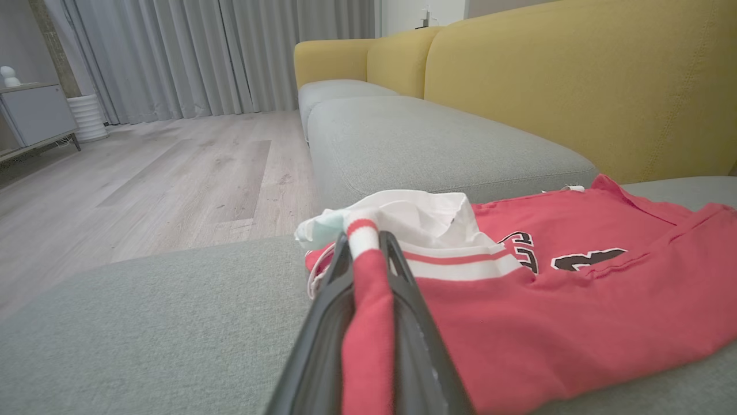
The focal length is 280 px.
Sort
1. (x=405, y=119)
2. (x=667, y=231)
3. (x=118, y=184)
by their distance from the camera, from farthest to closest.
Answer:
(x=118, y=184), (x=405, y=119), (x=667, y=231)

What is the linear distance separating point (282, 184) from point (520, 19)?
1.12 meters

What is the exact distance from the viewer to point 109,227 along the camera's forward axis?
3.477 ft

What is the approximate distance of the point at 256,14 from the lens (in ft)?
9.23

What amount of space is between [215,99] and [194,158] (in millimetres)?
1686

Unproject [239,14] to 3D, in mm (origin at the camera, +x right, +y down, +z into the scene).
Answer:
(-1302, -2086, 2779)

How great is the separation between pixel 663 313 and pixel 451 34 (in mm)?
1322

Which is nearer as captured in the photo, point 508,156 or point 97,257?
point 508,156

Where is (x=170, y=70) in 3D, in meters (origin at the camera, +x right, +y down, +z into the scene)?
(-2.052, -1.560, 2.841)

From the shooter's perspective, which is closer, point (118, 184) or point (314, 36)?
point (118, 184)

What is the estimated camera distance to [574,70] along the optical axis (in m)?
0.65

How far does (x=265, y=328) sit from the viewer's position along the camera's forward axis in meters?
0.19

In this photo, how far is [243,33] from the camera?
286.3cm

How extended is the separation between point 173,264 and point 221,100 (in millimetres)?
3444

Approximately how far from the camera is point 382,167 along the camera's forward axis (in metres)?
0.53

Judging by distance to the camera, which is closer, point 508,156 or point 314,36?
point 508,156

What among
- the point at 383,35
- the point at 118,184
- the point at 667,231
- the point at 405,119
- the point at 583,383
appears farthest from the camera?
the point at 383,35

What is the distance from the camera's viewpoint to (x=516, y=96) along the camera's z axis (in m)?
0.84

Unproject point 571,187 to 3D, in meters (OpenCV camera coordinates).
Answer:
(0.272, -0.043, 0.370)

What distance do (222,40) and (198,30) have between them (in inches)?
9.16

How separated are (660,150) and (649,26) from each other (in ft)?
0.78

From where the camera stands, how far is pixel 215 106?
3100 millimetres

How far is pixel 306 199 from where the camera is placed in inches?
47.59
